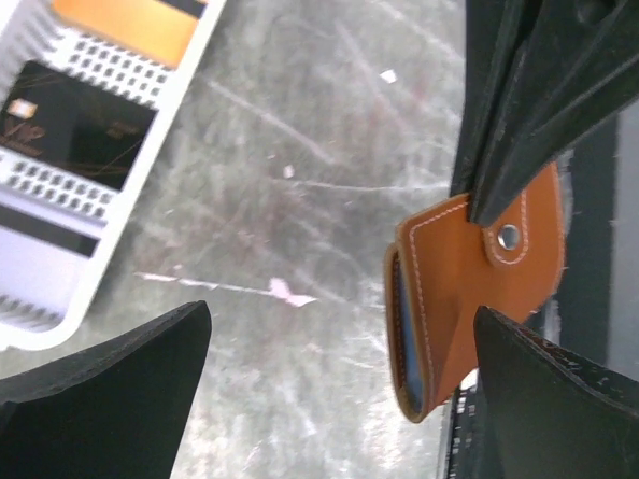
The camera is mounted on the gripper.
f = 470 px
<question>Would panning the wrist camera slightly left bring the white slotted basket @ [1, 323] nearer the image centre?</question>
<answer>yes</answer>
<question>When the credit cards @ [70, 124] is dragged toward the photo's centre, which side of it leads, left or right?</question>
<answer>right</answer>
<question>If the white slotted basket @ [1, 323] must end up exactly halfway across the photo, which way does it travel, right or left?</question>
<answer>right</answer>
